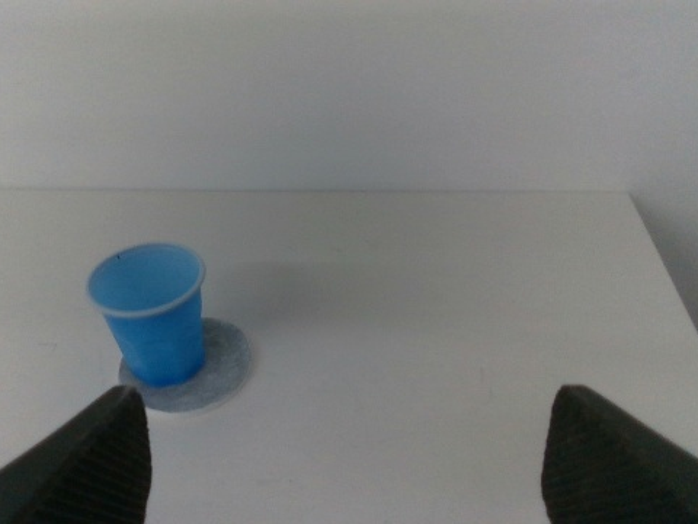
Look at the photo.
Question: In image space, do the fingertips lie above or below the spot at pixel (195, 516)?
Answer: above

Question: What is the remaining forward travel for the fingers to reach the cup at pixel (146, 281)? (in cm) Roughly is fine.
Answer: 29 cm

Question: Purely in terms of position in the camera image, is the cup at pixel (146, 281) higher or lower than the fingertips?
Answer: higher

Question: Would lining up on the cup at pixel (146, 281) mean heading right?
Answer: nope

